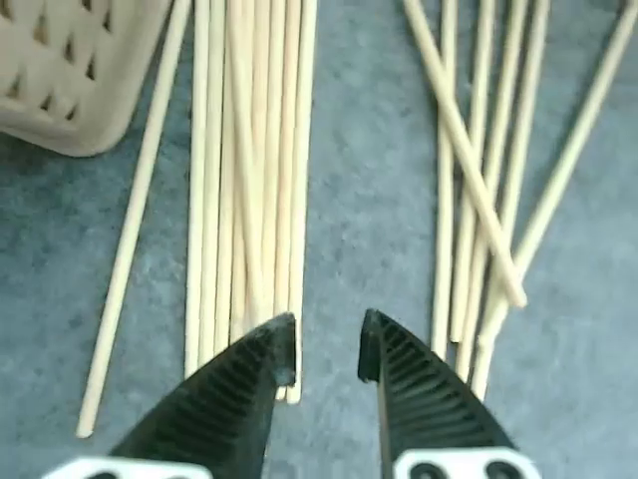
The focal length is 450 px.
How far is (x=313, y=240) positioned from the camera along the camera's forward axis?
19.9 cm

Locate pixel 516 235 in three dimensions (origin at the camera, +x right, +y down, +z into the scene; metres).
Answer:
(0.086, -0.002, 0.205)

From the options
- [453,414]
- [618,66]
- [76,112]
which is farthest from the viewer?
[618,66]

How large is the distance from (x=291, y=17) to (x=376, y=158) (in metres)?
0.069

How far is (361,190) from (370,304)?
5.1cm

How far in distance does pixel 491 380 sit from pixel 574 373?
0.040 metres

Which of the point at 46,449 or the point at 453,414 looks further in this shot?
the point at 46,449

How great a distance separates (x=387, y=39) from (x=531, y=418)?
0.599 ft

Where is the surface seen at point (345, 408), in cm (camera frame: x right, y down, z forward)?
(0.8, 7.5, 20.0)

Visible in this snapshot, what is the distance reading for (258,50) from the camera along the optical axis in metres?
0.189

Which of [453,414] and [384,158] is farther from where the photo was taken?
[384,158]

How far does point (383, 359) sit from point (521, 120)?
145 mm

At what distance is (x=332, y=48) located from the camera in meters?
0.196

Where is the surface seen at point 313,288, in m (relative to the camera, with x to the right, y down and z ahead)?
(-0.006, 0.022, 0.199)

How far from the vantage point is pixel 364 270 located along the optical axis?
0.656ft

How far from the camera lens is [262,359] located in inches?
4.22

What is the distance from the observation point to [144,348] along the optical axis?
19.3 centimetres

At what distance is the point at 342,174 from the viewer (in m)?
0.199

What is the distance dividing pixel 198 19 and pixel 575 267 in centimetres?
19.8

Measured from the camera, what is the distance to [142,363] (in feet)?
0.634

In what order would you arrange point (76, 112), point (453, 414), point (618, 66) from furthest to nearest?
1. point (618, 66)
2. point (76, 112)
3. point (453, 414)

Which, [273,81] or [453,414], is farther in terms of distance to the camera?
[273,81]

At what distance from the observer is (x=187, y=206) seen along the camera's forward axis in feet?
0.639
